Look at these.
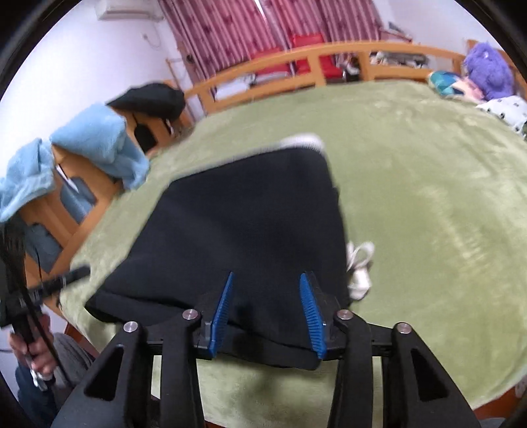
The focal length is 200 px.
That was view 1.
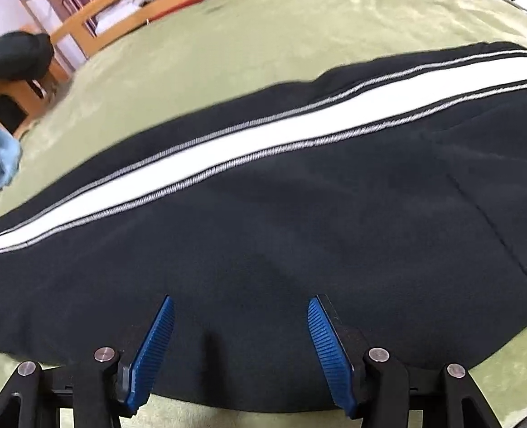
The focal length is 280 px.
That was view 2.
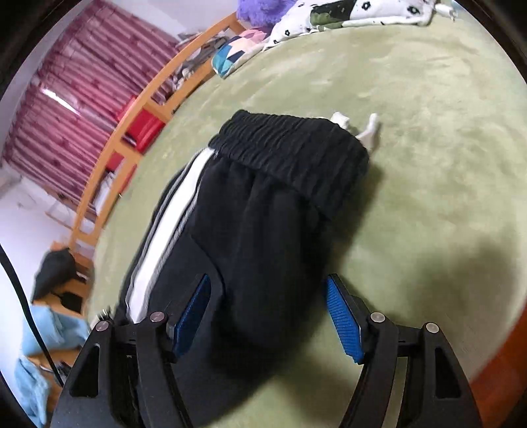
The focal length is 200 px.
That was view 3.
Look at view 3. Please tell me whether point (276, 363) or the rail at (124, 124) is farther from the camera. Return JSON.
{"value": "rail at (124, 124)"}

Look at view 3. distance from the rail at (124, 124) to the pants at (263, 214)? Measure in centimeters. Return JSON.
{"value_cm": 111.6}

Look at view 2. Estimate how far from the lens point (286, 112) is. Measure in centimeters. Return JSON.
{"value_cm": 23.8}

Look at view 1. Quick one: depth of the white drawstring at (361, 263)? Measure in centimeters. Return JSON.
{"value_cm": 18.7}

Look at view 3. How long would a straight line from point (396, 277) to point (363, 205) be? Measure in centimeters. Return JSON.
{"value_cm": 5.4}

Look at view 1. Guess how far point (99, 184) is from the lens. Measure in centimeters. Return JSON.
{"value_cm": 61.6}

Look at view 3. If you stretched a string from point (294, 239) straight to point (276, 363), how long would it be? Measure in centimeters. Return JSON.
{"value_cm": 9.0}

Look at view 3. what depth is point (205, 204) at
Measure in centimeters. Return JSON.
{"value_cm": 15.0}

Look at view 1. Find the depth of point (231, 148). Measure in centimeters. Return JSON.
{"value_cm": 57.9}

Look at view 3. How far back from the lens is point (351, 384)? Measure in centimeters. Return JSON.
{"value_cm": 8.4}

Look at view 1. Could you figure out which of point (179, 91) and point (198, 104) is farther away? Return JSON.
{"value": "point (198, 104)"}

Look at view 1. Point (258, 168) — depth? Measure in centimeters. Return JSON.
{"value_cm": 22.8}

